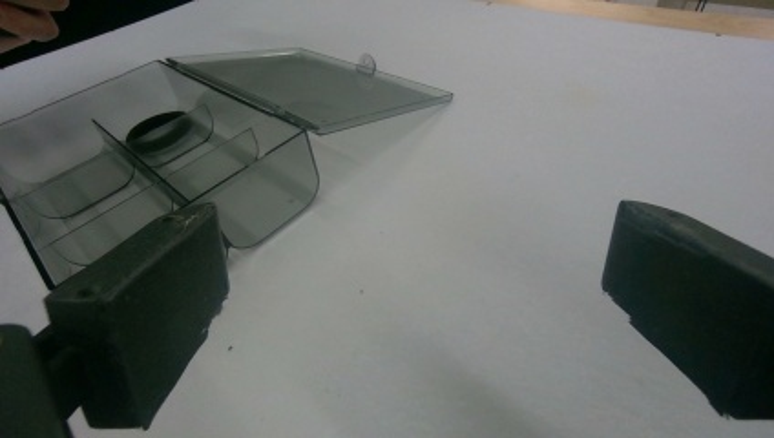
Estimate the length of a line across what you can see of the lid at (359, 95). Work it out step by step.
True size ≈ 15.6 cm
Opposite edges: (209, 82), (441, 103)
Apparent size = √((441 − 209)² + (103 − 82)²) = 233 px
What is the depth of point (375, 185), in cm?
22.9
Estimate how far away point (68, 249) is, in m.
0.22
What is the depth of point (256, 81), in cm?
34.5
